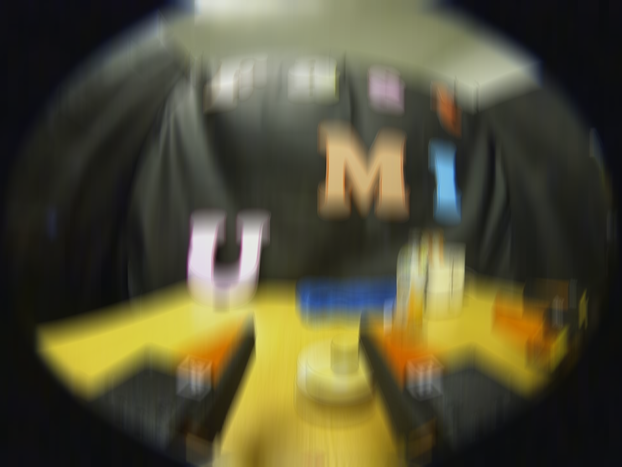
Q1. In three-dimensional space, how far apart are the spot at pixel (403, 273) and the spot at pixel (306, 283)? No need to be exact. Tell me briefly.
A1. The distance is about 42 centimetres.

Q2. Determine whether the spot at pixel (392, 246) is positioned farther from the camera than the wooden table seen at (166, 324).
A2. yes

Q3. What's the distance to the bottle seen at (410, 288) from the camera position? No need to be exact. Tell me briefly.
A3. 31 centimetres from the camera.

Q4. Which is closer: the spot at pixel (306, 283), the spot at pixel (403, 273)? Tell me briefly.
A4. Pretty sure it's the spot at pixel (403, 273).

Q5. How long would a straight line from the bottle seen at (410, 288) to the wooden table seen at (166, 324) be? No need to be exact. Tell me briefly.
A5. About 48 centimetres, straight-line.

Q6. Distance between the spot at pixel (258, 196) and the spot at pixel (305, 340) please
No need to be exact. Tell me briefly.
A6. It comes to 54 centimetres.

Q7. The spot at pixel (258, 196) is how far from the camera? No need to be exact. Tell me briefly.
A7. It's 69 centimetres away.

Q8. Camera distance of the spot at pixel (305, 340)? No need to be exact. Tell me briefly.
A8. It's roughly 33 centimetres from the lens.

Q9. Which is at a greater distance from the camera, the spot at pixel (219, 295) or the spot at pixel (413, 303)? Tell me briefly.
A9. Probably the spot at pixel (219, 295).

